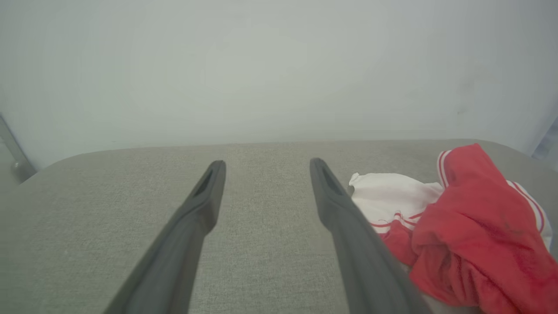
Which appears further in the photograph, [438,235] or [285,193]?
[285,193]

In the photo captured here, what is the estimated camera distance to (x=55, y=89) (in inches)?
20.89

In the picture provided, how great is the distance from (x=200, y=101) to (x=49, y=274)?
1.550 feet

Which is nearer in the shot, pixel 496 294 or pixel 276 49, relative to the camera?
pixel 496 294

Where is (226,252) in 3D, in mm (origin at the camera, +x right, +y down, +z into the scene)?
(-57, 113, 233)

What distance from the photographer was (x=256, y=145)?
473 millimetres

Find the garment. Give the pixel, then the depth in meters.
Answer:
(457, 222), 0.181 meters

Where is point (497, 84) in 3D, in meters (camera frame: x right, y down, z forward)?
(0.755, -0.224, 0.691)

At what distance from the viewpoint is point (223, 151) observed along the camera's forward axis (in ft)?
1.435

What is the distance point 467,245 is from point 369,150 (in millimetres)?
295

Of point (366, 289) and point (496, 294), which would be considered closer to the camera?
point (366, 289)

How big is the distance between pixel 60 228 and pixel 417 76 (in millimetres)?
867

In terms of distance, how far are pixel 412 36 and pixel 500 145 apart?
0.373m

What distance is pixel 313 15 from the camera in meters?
0.531

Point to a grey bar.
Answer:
(14, 151)

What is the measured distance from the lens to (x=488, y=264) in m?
0.159

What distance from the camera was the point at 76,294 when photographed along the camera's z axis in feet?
0.624

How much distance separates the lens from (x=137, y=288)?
0.052 meters

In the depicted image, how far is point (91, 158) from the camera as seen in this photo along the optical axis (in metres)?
0.417
